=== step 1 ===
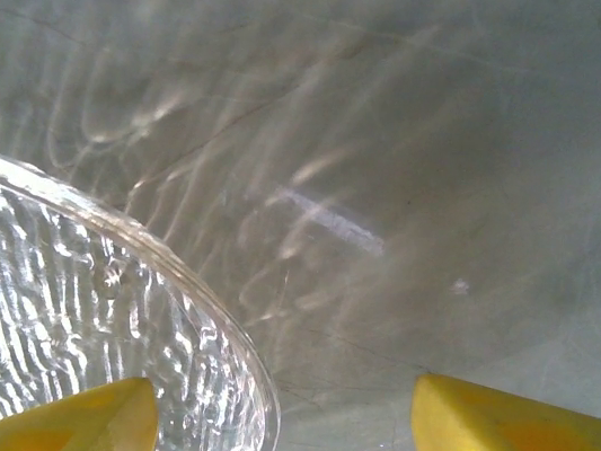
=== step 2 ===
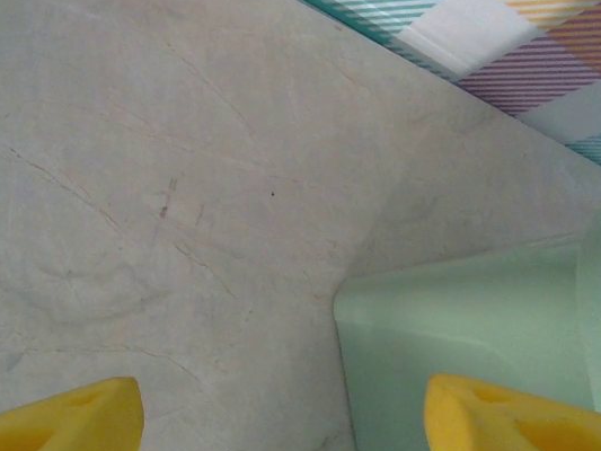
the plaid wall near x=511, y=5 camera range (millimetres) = 347
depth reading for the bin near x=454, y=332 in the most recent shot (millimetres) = 205
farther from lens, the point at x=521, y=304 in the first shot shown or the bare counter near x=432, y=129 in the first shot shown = point at x=521, y=304 in the first shot shown
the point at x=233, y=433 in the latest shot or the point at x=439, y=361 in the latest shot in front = point at x=439, y=361 in the latest shot
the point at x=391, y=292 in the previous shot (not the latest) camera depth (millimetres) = 91
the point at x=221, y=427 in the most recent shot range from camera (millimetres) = 264
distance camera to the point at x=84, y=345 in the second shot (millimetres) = 233
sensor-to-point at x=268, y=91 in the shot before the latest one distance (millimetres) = 66
